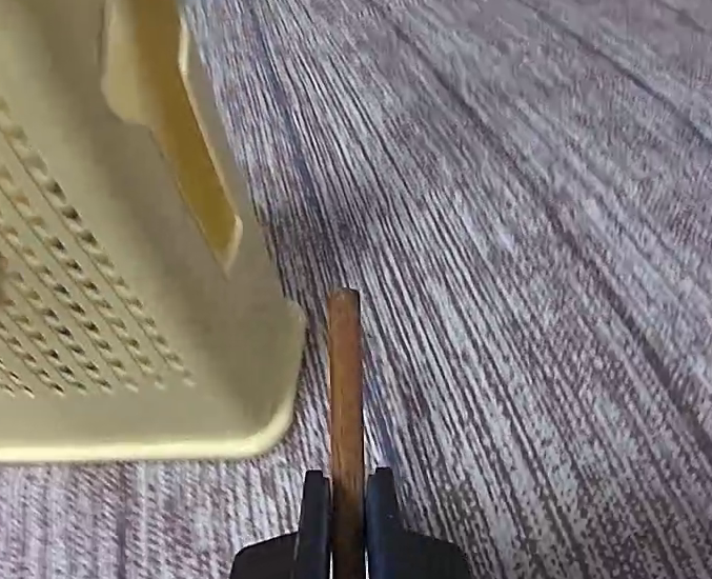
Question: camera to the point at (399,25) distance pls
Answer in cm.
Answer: ~38.5 cm.

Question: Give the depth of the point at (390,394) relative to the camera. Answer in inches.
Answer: ~7.5 in.

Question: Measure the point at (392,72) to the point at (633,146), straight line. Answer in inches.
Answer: ~5.6 in.

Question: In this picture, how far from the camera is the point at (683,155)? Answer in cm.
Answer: ~23.5 cm.

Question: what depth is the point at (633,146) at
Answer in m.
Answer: ~0.246 m.

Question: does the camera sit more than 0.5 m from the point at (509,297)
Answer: No.

